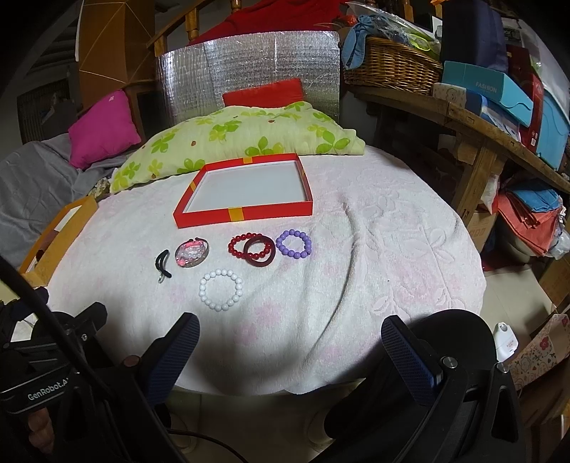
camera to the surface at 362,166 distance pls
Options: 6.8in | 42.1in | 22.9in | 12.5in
22.9in

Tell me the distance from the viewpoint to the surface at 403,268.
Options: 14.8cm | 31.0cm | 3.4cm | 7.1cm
31.0cm

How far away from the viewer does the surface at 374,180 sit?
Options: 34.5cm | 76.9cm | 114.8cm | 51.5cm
51.5cm

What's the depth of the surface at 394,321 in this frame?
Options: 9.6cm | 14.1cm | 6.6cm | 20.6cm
9.6cm

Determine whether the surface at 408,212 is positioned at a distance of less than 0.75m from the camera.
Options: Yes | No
Yes

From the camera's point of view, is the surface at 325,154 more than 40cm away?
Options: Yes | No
Yes

